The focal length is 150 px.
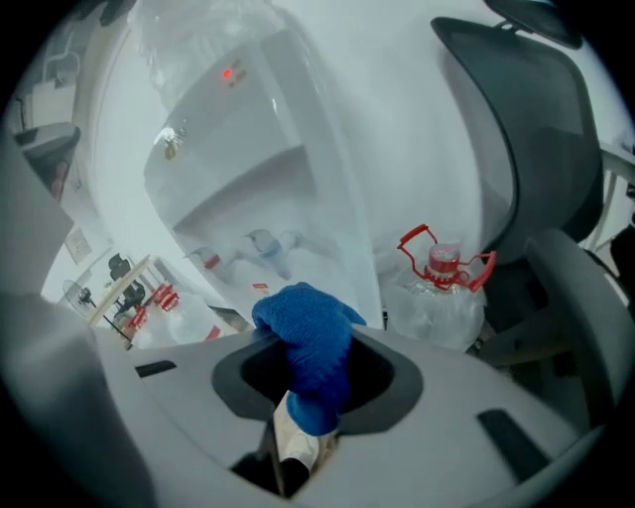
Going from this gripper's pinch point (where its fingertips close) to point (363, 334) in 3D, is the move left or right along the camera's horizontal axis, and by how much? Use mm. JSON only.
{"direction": "right", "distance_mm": 34}

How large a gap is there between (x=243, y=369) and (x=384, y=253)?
45.6 centimetres

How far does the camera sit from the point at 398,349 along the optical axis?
0.06 m

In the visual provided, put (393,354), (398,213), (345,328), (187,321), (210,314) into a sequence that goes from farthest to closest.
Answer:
(210,314), (187,321), (398,213), (345,328), (393,354)

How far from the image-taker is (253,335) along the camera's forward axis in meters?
0.08

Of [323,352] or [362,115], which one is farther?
[362,115]

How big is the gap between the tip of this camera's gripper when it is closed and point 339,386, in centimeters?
4.9

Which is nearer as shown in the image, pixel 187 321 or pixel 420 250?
pixel 420 250

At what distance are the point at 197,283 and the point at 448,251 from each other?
1373 millimetres

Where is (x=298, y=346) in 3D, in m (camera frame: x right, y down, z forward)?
(-0.012, 0.053, 0.075)

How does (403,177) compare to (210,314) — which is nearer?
(403,177)

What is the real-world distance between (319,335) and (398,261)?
44.6 cm

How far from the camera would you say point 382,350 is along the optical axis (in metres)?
0.07

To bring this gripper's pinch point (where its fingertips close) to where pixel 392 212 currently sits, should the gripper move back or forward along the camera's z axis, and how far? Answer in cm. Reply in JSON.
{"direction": "forward", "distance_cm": 26.6}

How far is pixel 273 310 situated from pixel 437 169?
44.6 centimetres

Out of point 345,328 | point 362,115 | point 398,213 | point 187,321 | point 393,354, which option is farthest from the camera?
point 187,321

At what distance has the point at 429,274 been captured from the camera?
0.882 ft

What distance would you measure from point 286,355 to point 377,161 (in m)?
0.40

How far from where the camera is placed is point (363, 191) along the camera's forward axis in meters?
0.36

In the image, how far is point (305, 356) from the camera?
0.07 m

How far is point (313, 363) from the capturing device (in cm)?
7.0

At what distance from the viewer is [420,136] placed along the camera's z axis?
259mm

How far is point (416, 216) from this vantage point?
0.36 metres

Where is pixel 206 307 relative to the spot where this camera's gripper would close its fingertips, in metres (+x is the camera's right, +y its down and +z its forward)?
(-0.651, 0.273, 0.628)

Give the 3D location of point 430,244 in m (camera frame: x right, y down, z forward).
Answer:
(0.332, -0.021, 0.392)

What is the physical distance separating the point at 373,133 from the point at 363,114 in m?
0.05

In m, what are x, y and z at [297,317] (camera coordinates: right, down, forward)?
(-0.012, 0.038, 0.081)
